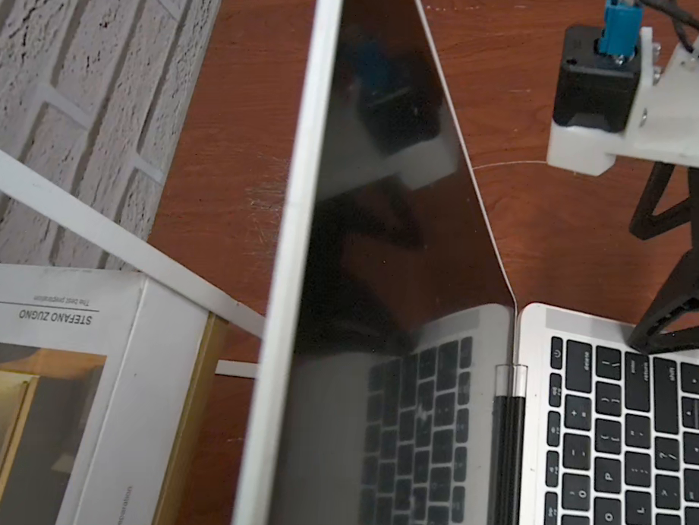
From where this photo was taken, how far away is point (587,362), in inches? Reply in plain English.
Looking through the camera, point (587,362) is about 10.5 in away.
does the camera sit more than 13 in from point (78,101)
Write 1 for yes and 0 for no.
1
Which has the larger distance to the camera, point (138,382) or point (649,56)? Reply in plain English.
Ranking point (138,382) and point (649,56) by depth, the farther comes out as point (138,382).
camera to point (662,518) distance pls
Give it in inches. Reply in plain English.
Along the camera's viewing axis, point (662,518) is 9.2 in out.
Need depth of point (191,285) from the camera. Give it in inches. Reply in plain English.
The camera sees point (191,285) at a depth of 10.9 in.
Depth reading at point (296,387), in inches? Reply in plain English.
Point (296,387) appears at a camera distance of 2.7 in.
